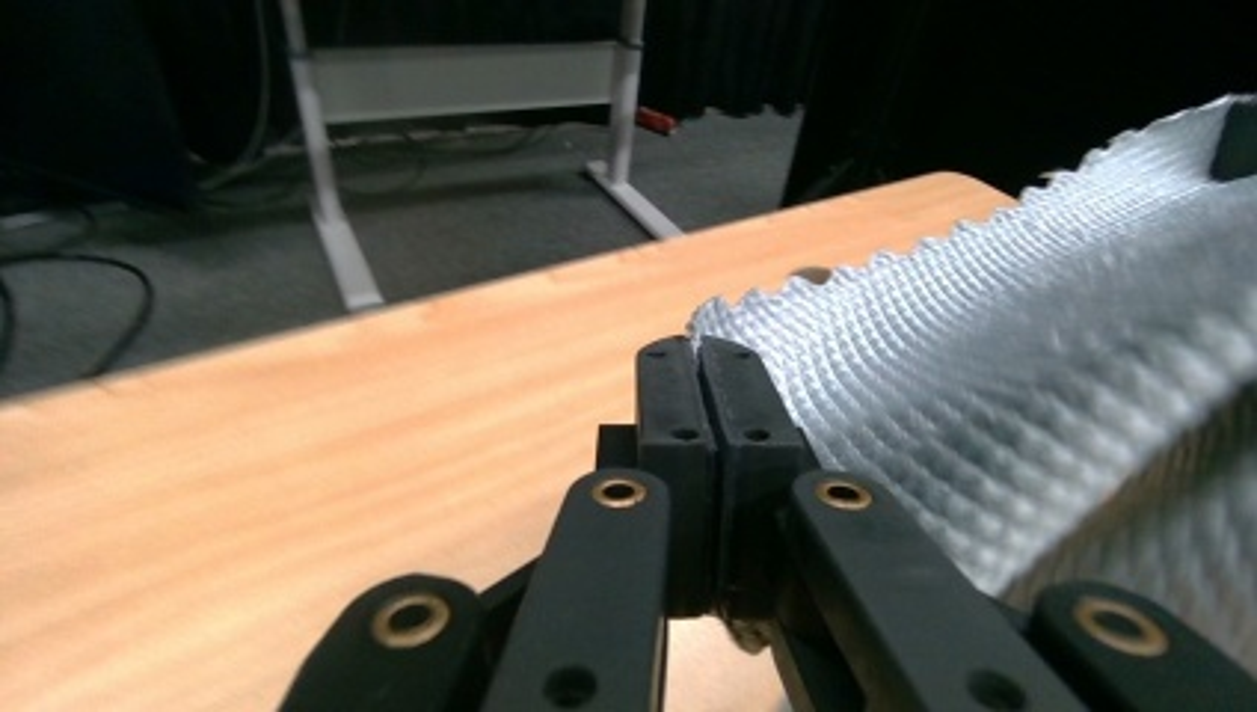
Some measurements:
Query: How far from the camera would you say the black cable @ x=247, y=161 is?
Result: approx. 156 cm
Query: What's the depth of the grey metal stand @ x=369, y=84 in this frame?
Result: approx. 134 cm
